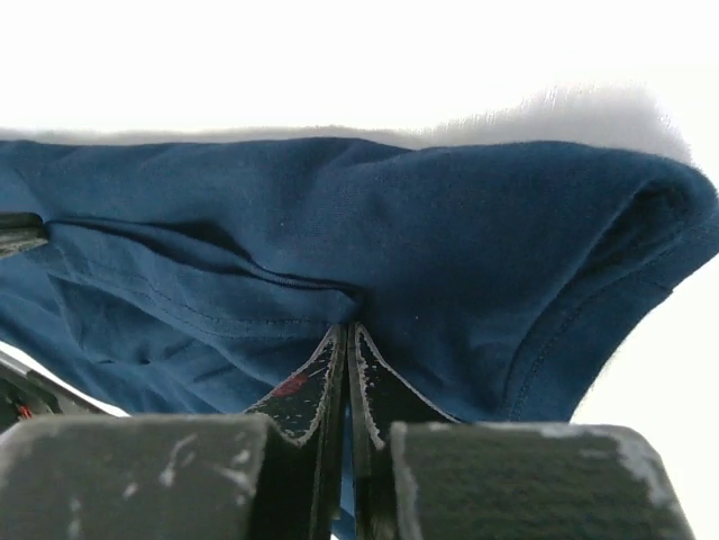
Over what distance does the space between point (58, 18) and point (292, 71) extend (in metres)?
0.107

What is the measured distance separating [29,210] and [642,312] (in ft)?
0.802

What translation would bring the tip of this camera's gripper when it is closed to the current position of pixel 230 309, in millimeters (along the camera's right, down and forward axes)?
(-41, -7, 5)

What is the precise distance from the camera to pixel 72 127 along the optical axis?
0.638 feet

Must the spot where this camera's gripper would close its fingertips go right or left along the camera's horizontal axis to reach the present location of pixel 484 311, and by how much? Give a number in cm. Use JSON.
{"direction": "right", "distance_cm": 3.8}

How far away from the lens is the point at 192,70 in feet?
0.476

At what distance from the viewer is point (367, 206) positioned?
122mm

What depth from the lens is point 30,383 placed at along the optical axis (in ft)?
1.435

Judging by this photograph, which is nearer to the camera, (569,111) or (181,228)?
(569,111)

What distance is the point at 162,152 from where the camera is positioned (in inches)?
6.23

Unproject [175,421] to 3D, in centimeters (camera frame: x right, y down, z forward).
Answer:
(-1.4, 1.1, 3.4)

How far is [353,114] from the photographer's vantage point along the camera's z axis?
0.125 metres

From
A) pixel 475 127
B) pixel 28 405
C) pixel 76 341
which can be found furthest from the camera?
pixel 28 405

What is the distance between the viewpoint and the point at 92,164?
173mm

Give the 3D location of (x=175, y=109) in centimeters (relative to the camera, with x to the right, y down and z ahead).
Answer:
(-6.6, -5.9, 15.8)

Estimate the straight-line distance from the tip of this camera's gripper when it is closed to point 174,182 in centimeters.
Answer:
8.0

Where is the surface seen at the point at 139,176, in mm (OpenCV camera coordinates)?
(-80, -36, 160)

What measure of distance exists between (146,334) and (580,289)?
18.6 cm

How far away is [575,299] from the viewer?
0.112m

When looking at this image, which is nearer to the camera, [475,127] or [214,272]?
[475,127]

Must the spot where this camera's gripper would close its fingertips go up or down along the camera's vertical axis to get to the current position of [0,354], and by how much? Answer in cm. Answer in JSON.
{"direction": "down", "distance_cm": 6.3}

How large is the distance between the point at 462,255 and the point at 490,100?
0.039 m

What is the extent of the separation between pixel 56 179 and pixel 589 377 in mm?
212

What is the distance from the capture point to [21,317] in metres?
0.309

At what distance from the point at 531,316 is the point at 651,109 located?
0.054 metres

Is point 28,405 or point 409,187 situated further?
point 28,405

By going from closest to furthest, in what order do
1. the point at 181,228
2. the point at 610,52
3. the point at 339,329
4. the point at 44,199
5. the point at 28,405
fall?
1. the point at 610,52
2. the point at 339,329
3. the point at 181,228
4. the point at 44,199
5. the point at 28,405
